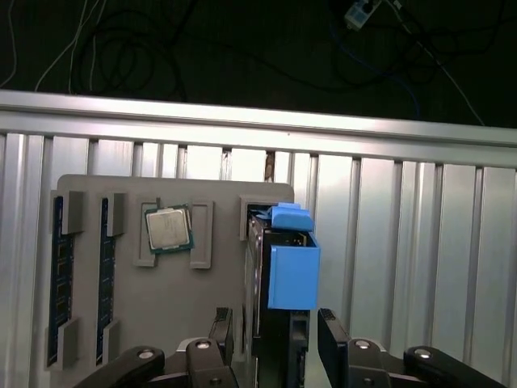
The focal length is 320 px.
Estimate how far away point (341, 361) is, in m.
0.110
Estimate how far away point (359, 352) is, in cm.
10.1
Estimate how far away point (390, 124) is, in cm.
29.2
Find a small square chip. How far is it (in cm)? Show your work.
Location: (170, 232)
Edges: (166, 208), (172, 250)
Span in the image = sqrt((172 - 166)**2 + (250 - 208)**2) = 42 px
True span ~ 3.6 cm
Depth = focal length * true span / span in the image = 320 * 3.6 / 42 = 27.4 cm
